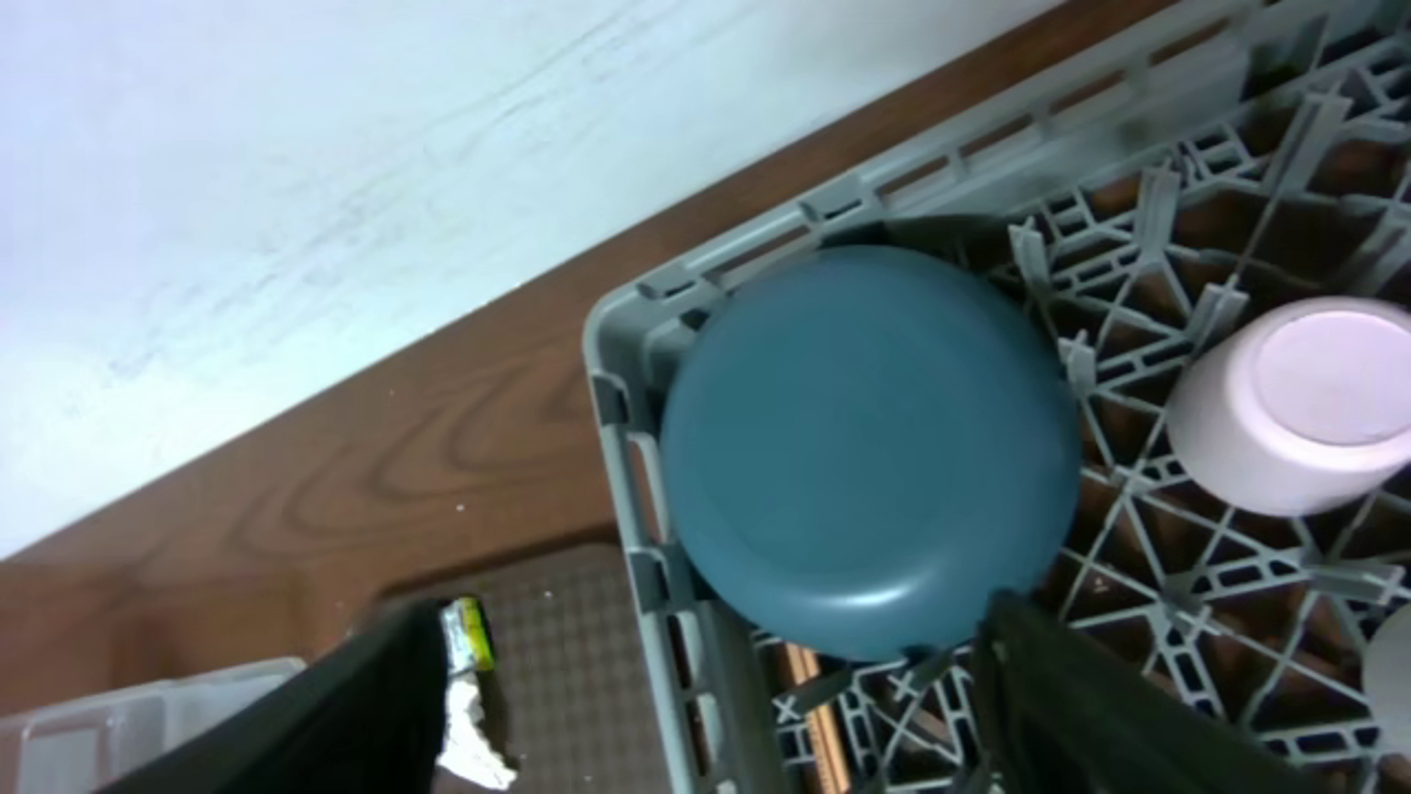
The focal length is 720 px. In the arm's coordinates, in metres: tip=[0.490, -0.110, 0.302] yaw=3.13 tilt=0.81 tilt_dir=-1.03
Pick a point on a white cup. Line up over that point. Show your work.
White cup: at (1290, 400)
Where the gripper would land: (994, 590)
Offset right in the picture ~ 0.107 m
Offset up in the picture ~ 0.064 m
Picture right, in the arm's axes = (cos(yaw), sin(yaw)) = (cos(3.13), sin(3.13)) = (-1.000, 0.012)
Picture up, in the arm's axes = (-sin(yaw), cos(yaw)) = (-0.012, -1.000)
Move = offset right * picture right + offset up * picture up = 0.107 * (-1.000, 0.012) + 0.064 * (-0.012, -1.000) = (-0.108, -0.063) m
Target = tip + move = (0.490, -0.110) + (-0.108, -0.063) = (0.382, -0.173) m
Distance to move = sqrt((-0.108)**2 + (-0.063)**2) = 0.125 m
Lined up before moving (within 0.02 m)? 0.125 >= 0.02, so no
